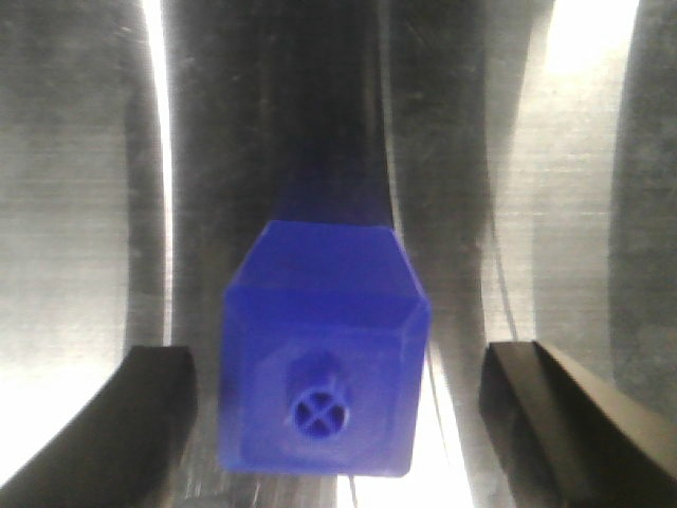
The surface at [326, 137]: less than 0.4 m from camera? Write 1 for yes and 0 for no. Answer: 1
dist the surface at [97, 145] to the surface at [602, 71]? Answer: 0.168 m.
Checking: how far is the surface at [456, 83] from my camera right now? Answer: 0.173 m.
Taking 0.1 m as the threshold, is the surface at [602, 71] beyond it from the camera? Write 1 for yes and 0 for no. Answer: 1
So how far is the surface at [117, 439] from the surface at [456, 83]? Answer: 0.144 m.
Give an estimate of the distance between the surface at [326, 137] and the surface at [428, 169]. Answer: 0.037 m.
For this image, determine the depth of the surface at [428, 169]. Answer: 0.179 m.
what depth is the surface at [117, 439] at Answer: 0.079 m.
